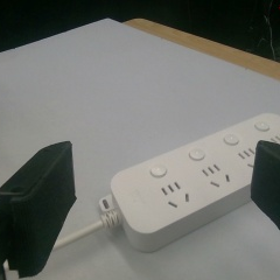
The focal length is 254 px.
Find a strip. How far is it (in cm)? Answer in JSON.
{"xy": [215, 175], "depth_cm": 21.7}
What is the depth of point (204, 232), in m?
0.21
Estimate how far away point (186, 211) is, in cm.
19.4
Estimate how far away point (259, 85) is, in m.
0.37
